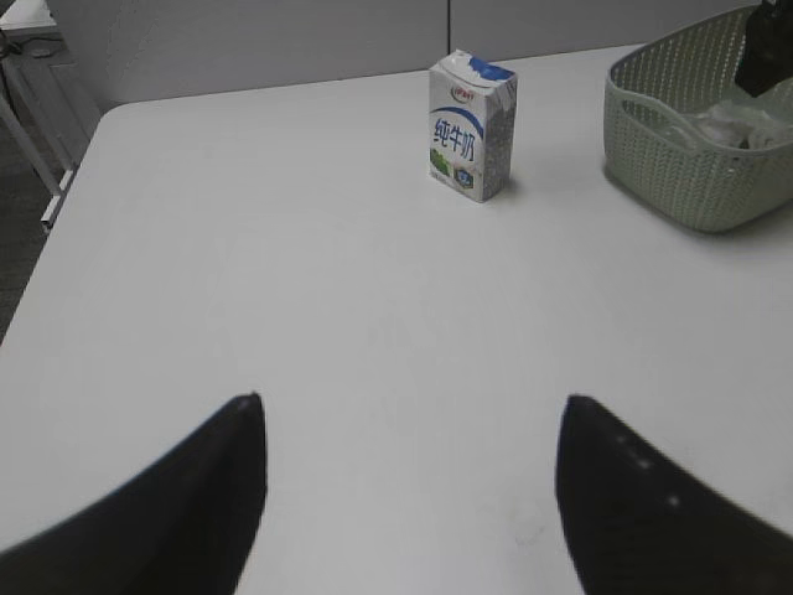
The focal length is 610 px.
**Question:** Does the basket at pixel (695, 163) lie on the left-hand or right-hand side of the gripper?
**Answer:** right

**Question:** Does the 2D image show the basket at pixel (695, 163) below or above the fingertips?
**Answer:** above

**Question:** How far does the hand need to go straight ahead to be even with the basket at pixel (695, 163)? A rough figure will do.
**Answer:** 13 inches

